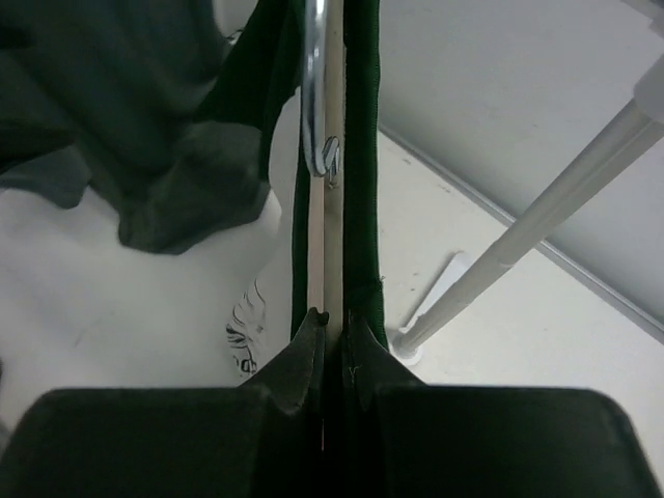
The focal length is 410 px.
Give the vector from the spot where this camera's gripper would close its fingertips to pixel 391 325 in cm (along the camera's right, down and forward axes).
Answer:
(8.3, 8.6, 46.1)

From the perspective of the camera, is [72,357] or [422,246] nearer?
[72,357]

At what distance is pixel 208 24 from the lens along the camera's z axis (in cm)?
60.8

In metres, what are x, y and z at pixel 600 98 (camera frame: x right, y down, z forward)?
(0.342, -0.200, 0.525)

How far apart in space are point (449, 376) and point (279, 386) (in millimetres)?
564

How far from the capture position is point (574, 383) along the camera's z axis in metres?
0.613

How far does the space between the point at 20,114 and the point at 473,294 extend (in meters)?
0.517

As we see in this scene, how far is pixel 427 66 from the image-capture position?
2.160 feet

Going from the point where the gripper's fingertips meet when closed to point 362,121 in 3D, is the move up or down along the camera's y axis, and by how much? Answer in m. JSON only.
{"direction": "up", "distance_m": 0.070}

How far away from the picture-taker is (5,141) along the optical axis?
0.527 feet

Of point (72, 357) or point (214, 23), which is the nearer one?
point (72, 357)

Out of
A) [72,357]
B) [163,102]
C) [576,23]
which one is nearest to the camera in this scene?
[576,23]

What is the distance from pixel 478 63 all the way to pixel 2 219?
735 millimetres

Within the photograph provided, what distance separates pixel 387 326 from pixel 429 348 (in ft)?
0.226

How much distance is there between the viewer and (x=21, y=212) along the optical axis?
1.959 feet

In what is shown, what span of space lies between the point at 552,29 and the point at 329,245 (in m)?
0.537

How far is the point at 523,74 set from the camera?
567 millimetres

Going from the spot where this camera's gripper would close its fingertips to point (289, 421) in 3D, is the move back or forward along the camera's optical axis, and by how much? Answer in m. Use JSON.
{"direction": "back", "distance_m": 0.103}

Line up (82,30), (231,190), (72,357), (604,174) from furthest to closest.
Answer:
1. (231,190)
2. (72,357)
3. (82,30)
4. (604,174)

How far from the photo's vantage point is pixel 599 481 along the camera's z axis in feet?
0.097

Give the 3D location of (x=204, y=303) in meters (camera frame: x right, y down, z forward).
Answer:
(-0.189, 0.074, 0.584)

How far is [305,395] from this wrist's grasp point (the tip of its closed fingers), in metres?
0.077

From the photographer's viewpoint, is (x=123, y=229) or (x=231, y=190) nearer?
(x=123, y=229)

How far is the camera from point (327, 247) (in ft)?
0.433

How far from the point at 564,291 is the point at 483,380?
218mm

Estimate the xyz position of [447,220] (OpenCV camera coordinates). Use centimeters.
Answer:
(18.8, -5.3, 69.5)

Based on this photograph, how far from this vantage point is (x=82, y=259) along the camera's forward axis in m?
0.583
